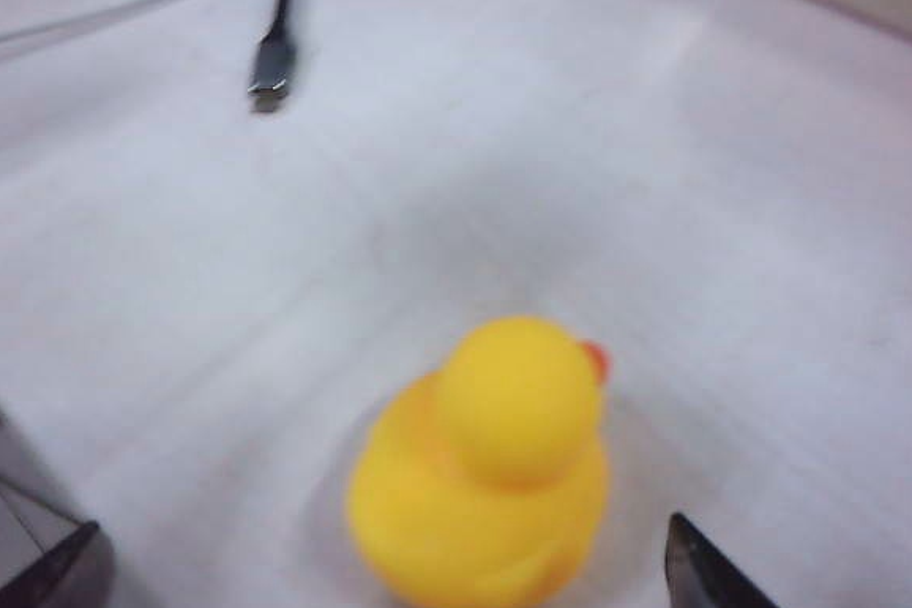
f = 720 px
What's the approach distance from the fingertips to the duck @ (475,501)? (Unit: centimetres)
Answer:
1.6 cm.
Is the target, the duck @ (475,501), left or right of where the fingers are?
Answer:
Right.
